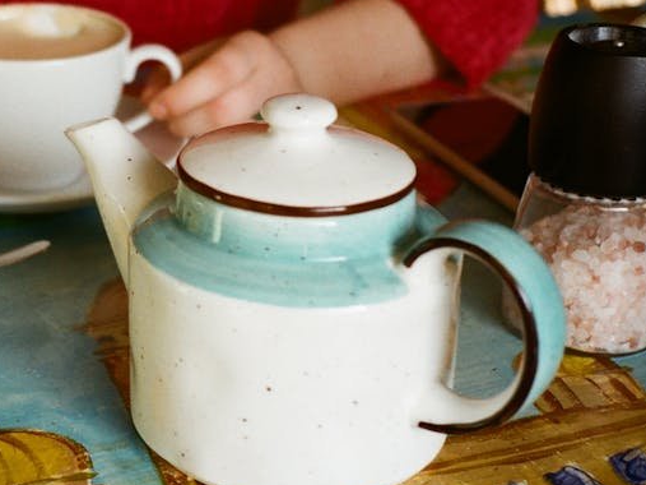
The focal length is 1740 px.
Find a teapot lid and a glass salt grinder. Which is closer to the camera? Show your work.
Teapot lid: pixel (297, 162), depth ≈ 66.1 cm
Glass salt grinder: pixel (607, 179), depth ≈ 72.9 cm
Compare the depths: 66.1 < 72.9
Closer to the camera: teapot lid
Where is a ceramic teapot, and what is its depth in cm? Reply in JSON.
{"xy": [302, 303], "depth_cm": 63.9}
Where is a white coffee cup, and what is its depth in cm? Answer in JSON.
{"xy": [32, 84], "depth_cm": 88.9}
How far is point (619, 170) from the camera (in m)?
0.725
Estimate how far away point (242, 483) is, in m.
0.677
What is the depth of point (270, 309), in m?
0.641
